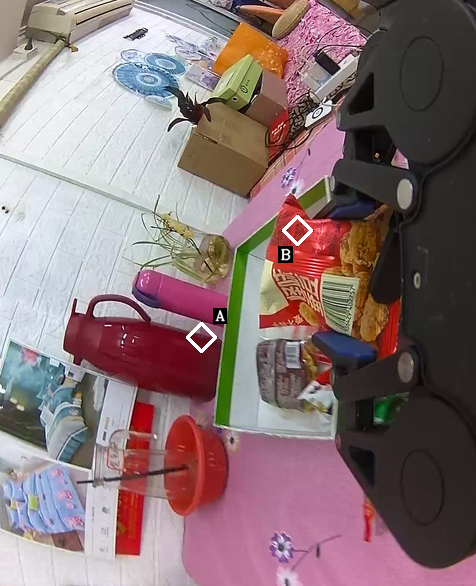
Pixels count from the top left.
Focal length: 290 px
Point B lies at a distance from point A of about 47.2 cm.
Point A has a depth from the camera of 58.2 cm.
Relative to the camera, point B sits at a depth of 13.6 cm.
